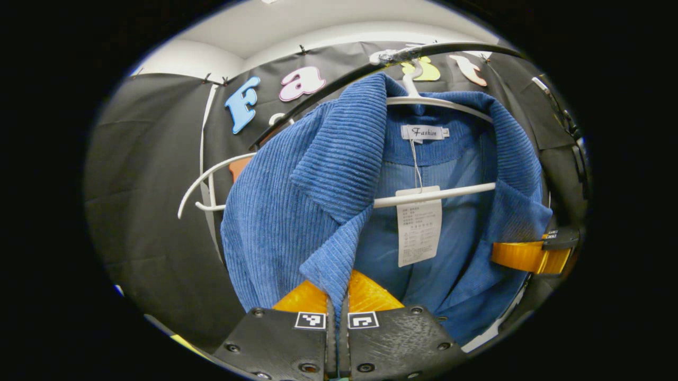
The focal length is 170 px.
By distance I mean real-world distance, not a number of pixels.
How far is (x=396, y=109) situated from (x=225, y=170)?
0.776 metres

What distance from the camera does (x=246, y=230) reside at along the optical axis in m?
0.111

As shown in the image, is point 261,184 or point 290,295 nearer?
point 290,295

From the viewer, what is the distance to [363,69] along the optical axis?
0.138 metres

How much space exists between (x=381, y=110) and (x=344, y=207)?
74mm

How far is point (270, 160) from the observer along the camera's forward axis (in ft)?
0.362

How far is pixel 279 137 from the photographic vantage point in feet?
0.368

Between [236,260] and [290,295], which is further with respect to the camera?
[236,260]

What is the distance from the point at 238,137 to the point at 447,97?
0.793m

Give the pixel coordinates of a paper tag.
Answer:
(418, 225)

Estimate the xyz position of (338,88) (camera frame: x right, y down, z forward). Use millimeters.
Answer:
(0, -152, 176)

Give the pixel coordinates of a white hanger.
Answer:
(434, 100)

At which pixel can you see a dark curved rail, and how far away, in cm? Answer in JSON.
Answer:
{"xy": [339, 84], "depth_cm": 16.9}

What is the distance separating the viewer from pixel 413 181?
0.390ft

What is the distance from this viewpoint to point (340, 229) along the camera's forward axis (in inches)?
4.00

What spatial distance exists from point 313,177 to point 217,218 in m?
0.825

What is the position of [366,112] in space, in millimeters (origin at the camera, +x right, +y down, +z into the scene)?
(17, -57, 94)

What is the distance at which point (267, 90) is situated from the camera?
59.5cm

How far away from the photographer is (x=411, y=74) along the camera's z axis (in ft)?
0.360

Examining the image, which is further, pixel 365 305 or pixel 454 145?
pixel 454 145
